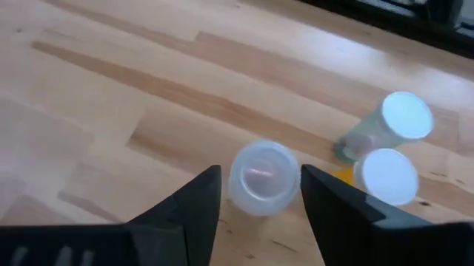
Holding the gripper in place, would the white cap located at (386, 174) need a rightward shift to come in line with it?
no
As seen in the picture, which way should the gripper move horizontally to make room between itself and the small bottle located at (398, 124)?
left
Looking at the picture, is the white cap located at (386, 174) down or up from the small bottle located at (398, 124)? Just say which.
down
